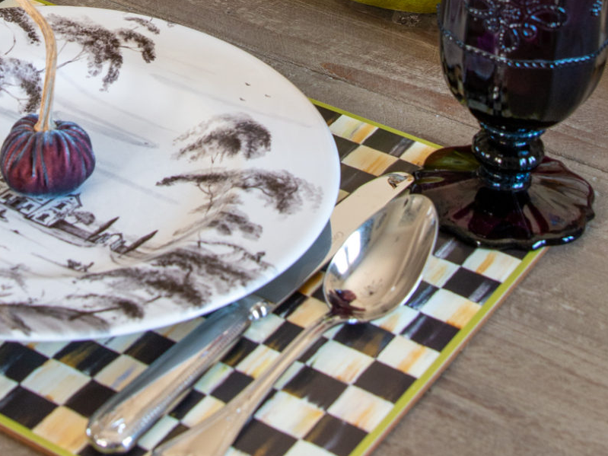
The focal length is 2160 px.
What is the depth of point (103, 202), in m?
1.038
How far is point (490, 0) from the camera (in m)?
0.995
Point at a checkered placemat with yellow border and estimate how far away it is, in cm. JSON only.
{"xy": [88, 372], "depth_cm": 95.0}
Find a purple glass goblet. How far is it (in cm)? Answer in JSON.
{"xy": [523, 37], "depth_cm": 98.9}
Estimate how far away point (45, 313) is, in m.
0.938
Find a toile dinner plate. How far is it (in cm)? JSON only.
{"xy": [9, 251], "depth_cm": 100.0}
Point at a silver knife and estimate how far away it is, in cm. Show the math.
Pixel: (229, 326)
Edges: (95, 444), (409, 173)
Span in pixels = sqrt((409 - 95)**2 + (444 - 173)**2) = 415 px
Actual span ~ 18.2 cm
Distance = focal length * actual span / span in pixels = 2160 * 18.2 / 415 = 94.7 cm
